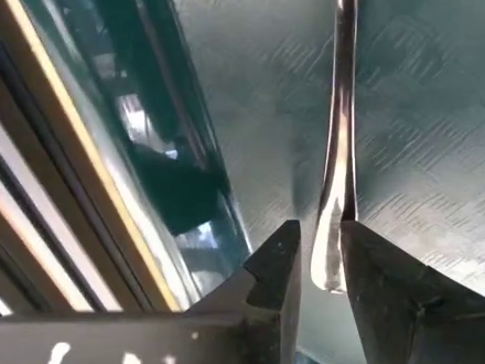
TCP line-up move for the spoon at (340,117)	right by 0 centimetres, then up by 4 centimetres
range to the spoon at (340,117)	9 centimetres
